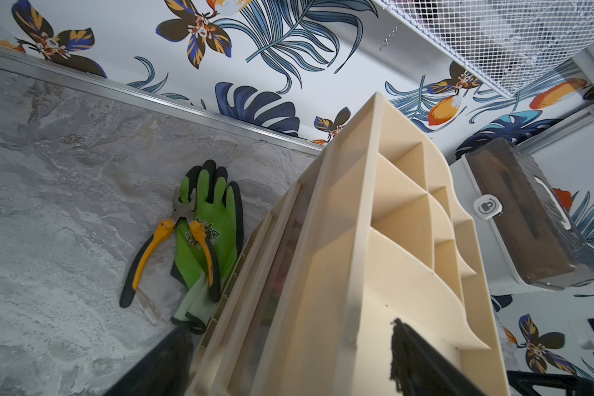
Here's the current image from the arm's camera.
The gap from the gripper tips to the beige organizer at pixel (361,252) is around 0.042 m.
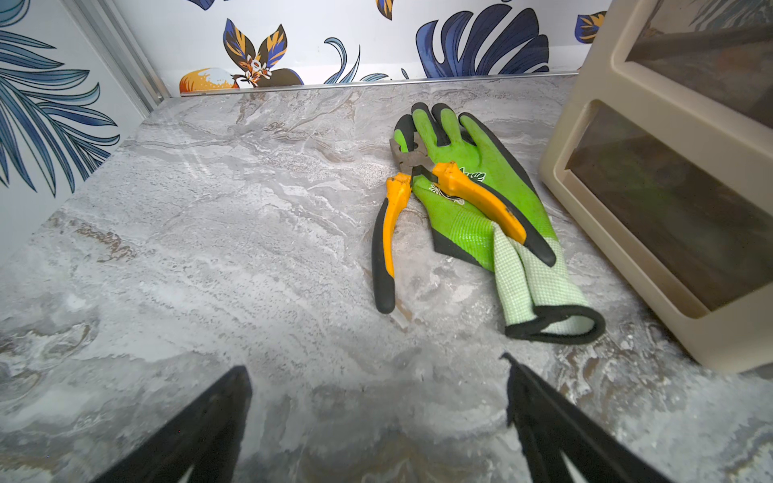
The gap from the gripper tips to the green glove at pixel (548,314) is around 0.100 m.
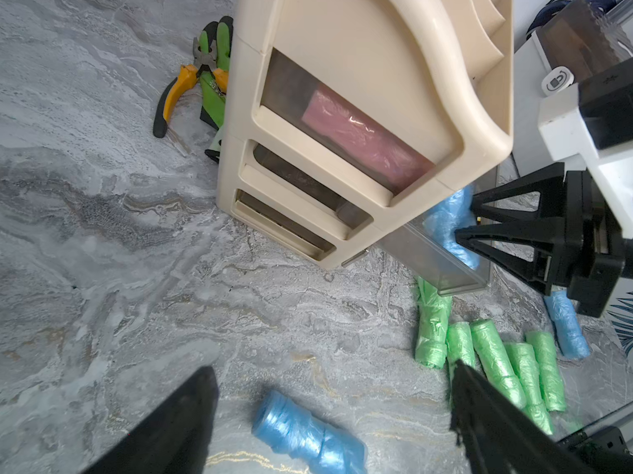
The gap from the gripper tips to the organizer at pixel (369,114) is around 0.131 m.
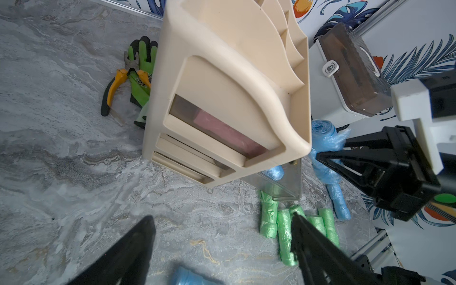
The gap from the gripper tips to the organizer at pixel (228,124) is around 0.090 m.
